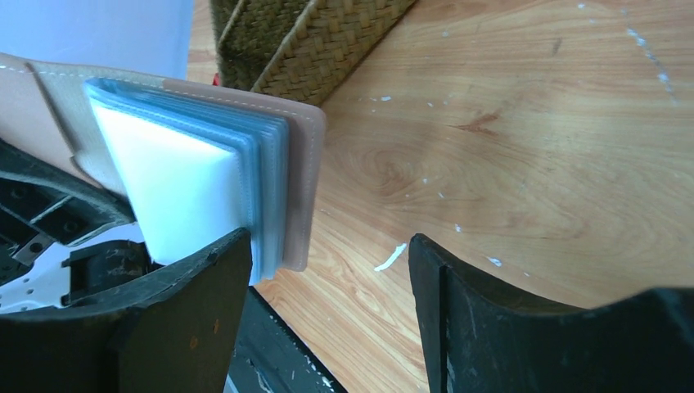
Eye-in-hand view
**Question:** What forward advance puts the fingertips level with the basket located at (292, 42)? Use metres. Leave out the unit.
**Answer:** 0.132

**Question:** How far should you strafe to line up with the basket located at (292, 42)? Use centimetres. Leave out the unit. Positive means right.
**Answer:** -2.7

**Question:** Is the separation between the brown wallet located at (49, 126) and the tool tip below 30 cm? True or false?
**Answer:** true

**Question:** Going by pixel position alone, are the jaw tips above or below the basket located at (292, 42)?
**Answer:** below

